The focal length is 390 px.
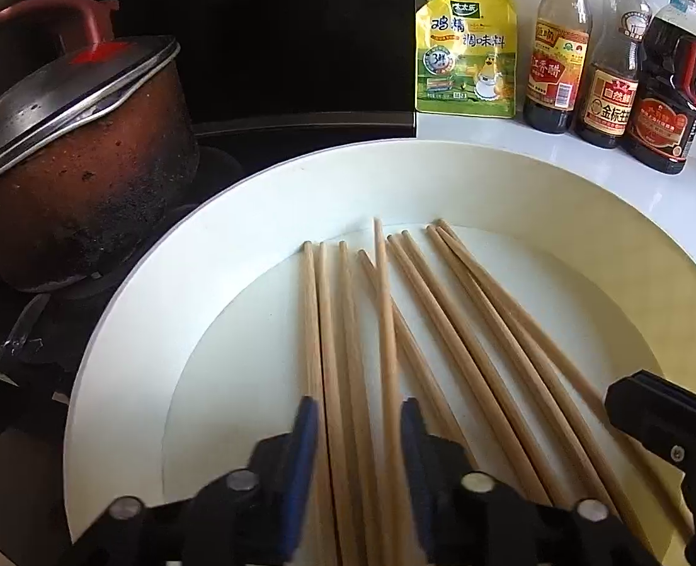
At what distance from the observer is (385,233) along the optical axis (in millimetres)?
240

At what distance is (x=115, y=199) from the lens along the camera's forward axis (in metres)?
0.18

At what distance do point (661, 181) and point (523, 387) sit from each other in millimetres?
382

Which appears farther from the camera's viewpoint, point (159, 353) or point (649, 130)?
point (649, 130)

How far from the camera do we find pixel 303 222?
0.23 meters

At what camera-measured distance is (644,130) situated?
34.3 cm

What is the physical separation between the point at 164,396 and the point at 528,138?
437mm

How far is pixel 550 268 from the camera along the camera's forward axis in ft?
0.70

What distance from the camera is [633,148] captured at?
1.216 feet

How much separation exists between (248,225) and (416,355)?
112mm

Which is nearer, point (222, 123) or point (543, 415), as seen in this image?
point (543, 415)

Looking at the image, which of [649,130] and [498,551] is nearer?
[498,551]

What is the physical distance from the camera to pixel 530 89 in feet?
1.26

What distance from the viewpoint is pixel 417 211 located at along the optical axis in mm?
239

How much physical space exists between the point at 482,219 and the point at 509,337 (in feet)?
0.28

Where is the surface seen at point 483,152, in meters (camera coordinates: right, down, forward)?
(0.079, -0.078, 0.209)

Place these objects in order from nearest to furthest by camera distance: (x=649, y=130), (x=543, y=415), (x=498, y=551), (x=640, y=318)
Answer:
(x=498, y=551) → (x=543, y=415) → (x=640, y=318) → (x=649, y=130)

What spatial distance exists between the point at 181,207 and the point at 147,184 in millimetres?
36

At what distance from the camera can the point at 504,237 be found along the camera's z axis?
0.765ft

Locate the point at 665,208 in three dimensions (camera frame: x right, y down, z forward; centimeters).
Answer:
(33.6, -8.8, 30.3)

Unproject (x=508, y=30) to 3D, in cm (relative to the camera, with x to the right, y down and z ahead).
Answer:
(18.9, -31.0, 36.5)

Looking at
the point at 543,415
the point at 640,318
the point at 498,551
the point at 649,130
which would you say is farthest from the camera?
the point at 649,130

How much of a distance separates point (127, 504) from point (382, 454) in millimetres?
109
